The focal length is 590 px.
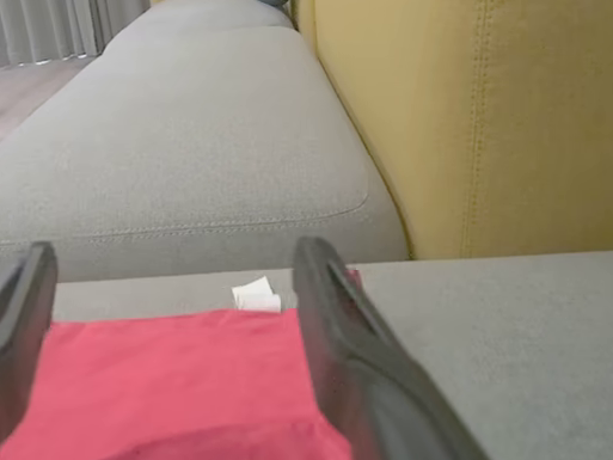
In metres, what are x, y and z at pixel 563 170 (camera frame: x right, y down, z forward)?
(0.194, -0.047, 0.511)

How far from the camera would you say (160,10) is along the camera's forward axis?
7.013ft

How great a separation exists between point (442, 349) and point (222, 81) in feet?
2.412

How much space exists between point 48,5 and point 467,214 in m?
3.557

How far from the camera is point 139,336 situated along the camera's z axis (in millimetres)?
330

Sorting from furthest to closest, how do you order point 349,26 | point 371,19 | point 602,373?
point 349,26, point 371,19, point 602,373

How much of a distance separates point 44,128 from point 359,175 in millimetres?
474

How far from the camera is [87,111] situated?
2.831 feet

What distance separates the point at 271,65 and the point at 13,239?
0.647m

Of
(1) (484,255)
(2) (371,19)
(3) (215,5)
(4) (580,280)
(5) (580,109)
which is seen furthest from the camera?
(3) (215,5)

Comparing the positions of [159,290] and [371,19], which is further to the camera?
[371,19]

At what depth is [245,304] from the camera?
36.1cm

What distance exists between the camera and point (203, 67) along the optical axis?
1.084 metres

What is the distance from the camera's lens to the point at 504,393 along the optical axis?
30.0 cm

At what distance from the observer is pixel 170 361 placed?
1.020 ft

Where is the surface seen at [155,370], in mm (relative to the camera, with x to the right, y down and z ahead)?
(-79, 75, 306)

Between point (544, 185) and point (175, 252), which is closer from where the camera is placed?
point (544, 185)

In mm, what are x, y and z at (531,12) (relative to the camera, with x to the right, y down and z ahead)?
(155, -155, 457)

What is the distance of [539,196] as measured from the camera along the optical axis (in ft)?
1.712

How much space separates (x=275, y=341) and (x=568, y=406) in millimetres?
135

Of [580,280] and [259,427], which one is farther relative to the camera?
[580,280]

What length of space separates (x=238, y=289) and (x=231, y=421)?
13.5 cm

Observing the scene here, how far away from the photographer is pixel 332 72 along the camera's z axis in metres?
1.114
